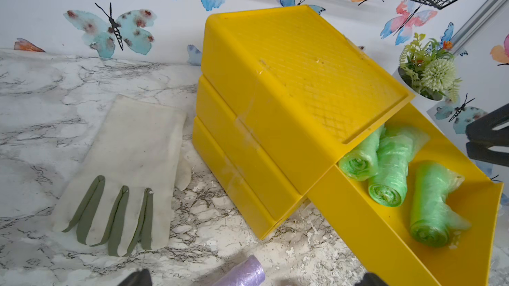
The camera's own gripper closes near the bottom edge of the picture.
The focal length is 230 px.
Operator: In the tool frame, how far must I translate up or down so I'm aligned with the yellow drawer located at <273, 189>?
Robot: The TCP, moving up or down in the gripper's own frame to center on the yellow drawer located at <273, 189>, needs to go 0.072 metres down.
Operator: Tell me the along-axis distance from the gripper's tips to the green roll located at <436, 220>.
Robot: 0.113 metres.
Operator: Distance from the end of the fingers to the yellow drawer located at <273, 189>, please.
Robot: About 0.179 metres from the yellow drawer located at <273, 189>.
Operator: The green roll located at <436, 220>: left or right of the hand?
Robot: The green roll located at <436, 220>? right.
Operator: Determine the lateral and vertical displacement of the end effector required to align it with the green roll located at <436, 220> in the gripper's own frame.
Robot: In the gripper frame, pointing the fingers straight at the green roll located at <436, 220> calls for a shift of 0.185 metres right and 0.073 metres down.
